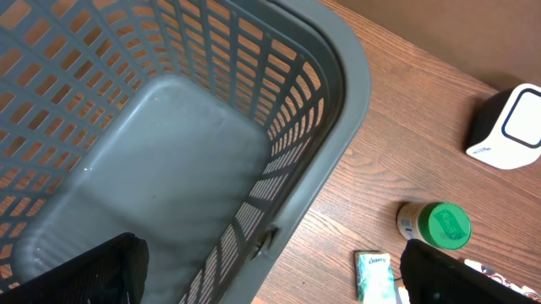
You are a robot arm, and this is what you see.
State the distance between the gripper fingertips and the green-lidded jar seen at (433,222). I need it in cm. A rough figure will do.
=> 37
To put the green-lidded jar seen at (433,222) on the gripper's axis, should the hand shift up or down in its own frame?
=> down
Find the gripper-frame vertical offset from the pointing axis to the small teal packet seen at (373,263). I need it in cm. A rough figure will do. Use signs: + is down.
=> 27
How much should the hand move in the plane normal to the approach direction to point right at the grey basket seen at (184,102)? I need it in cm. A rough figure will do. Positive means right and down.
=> [-14, 5]
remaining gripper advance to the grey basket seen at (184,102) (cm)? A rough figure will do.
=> 36
